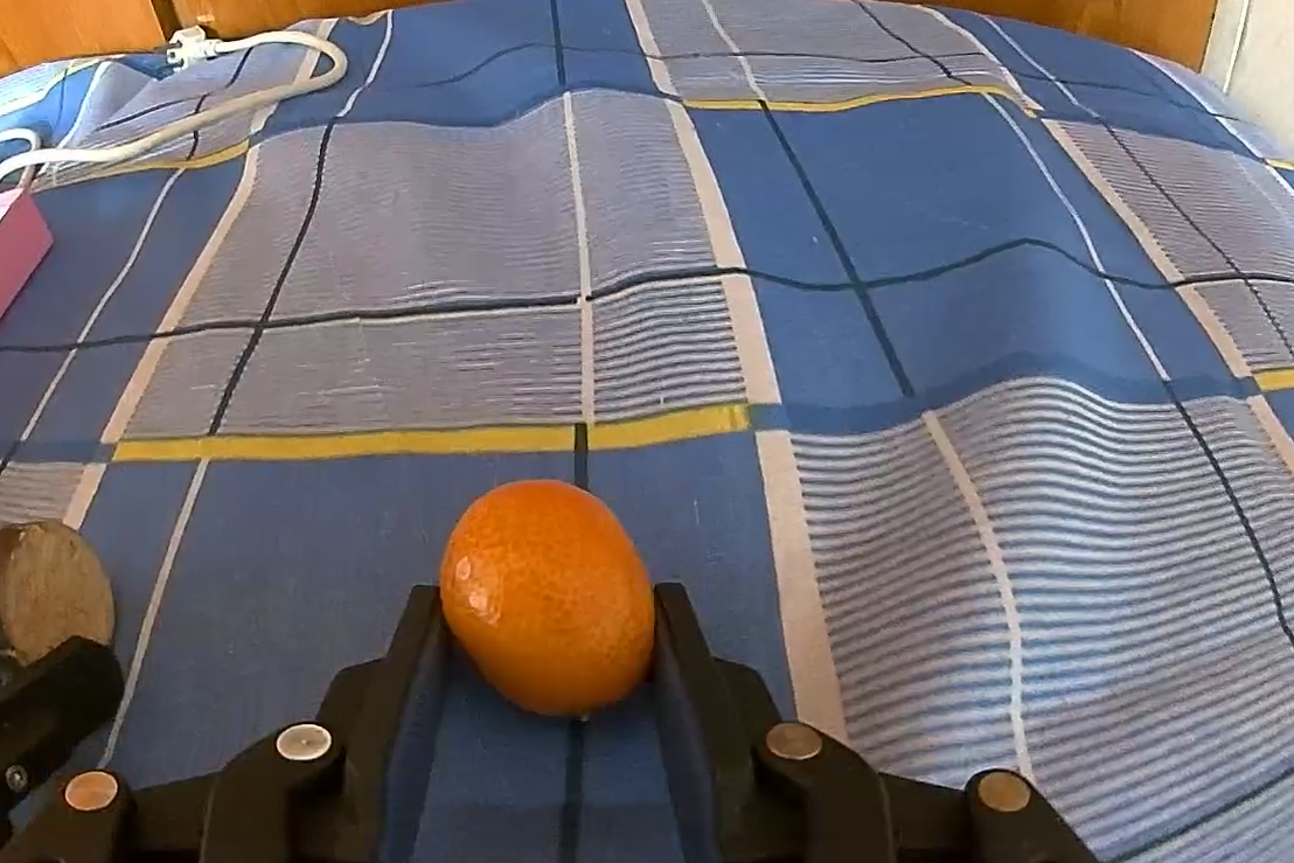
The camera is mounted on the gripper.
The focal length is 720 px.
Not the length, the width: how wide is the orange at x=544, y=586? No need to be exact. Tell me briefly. About 0.03 m, judging by the image.
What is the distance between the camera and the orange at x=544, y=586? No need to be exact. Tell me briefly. Maybe 0.10 m.
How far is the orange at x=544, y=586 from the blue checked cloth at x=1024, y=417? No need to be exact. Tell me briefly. It's about 0.11 m.
